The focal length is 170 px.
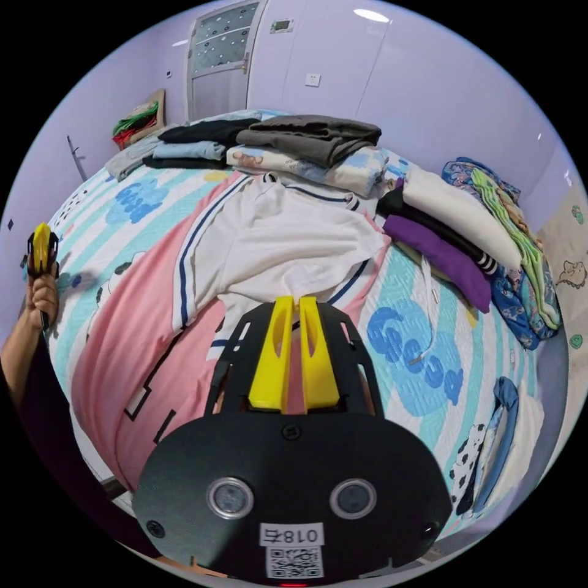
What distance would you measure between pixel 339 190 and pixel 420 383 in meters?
0.32

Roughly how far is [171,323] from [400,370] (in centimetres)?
25.8

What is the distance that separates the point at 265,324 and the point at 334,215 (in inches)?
7.52

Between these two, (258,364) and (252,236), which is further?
(252,236)

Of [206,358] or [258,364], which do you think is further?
[206,358]

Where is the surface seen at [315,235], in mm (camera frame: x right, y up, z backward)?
(23, 79, -198)

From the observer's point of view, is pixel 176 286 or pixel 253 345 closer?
pixel 253 345

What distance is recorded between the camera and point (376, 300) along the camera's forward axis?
0.21 meters

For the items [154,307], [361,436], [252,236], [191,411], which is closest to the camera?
[361,436]

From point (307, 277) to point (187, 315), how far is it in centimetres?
12.9

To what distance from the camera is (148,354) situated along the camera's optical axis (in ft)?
0.42

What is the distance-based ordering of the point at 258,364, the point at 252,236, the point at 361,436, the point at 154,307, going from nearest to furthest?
the point at 361,436 < the point at 258,364 < the point at 154,307 < the point at 252,236

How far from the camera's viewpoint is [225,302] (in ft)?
0.55

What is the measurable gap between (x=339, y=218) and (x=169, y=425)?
30.2cm

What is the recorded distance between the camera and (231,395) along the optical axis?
0.06 meters

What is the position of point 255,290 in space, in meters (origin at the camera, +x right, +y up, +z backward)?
(-0.042, 0.012, -0.174)

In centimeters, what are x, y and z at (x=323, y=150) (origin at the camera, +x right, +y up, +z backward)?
(4.1, 22.4, -20.0)

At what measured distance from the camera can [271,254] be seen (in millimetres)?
184

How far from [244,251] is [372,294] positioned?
168 millimetres

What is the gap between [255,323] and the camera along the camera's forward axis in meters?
0.10

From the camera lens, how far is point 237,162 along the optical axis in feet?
0.86

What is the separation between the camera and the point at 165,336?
0.14m

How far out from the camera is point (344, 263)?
0.19m
